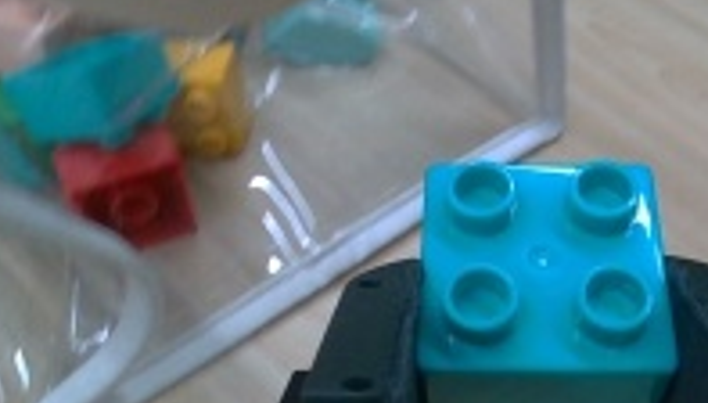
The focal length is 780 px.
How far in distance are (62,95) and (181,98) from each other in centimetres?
3.8

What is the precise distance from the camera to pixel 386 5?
0.339 m

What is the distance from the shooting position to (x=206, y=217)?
0.854 ft

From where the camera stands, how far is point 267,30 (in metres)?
0.302

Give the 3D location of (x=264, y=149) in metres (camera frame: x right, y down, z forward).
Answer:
(-0.030, -0.017, 0.281)

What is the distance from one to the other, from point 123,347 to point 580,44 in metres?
0.220

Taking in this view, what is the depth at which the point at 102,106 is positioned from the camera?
227 mm

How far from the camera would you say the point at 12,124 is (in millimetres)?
245

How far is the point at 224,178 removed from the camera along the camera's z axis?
0.272m

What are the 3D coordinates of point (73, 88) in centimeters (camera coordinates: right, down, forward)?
(-7.3, -2.9, 22.5)

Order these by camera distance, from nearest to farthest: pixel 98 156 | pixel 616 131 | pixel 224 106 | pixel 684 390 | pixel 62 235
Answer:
pixel 684 390 < pixel 62 235 < pixel 98 156 < pixel 224 106 < pixel 616 131

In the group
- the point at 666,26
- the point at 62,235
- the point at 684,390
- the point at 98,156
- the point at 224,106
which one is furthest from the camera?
the point at 666,26

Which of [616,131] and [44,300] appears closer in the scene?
[44,300]

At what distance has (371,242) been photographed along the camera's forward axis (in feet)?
0.808

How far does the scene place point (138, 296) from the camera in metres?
0.189

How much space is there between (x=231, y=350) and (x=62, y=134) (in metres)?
0.076

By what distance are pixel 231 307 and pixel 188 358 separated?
1.9 cm

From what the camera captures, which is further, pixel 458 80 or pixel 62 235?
pixel 458 80

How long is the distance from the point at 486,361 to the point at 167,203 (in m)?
0.178

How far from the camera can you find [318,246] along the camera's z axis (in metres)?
0.252

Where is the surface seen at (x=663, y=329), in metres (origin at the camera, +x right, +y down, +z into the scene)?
(0.035, 0.014, 0.084)

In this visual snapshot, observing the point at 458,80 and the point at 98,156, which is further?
the point at 458,80

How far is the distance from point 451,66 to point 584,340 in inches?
9.41
